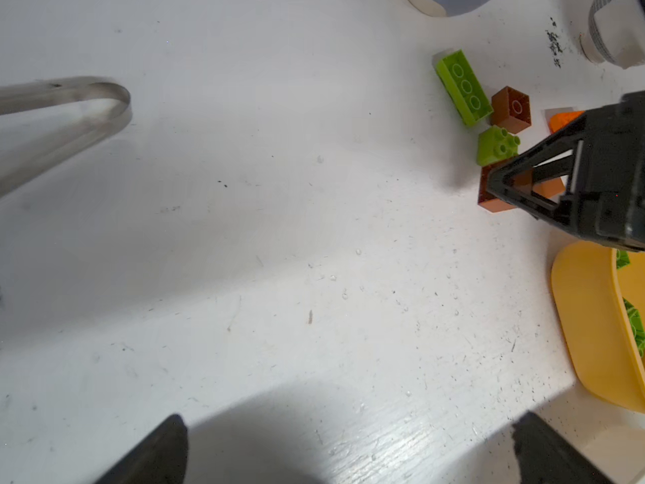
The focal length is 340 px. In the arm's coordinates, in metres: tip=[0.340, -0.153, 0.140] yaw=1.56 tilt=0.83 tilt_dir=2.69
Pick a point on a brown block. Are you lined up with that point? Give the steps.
Brown block: pixel (511, 102)
Spot straight below the gripper: (258, 379)
Offset right in the image ≈ 0.220 m
Offset up in the image ≈ 0.224 m
Image right, in the arm's axes = (cos(yaw), sin(yaw)) = (cos(1.56), sin(1.56)) = (0.011, 1.000)
Image up, in the arm's axes = (-sin(yaw), cos(yaw)) = (-1.000, 0.011)
Move = offset right · image right + offset up · image up = 0.220 · (0.011, 1.000) + 0.224 · (-1.000, 0.011) = (-0.222, 0.222) m
Target = tip + move = (0.340, -0.153) + (-0.222, 0.222) = (0.118, 0.069) m
Length of the move = √((-0.222)² + 0.222²) = 0.314 m
Lined up (within 0.02 m)? 0.314 ≥ 0.02, so no
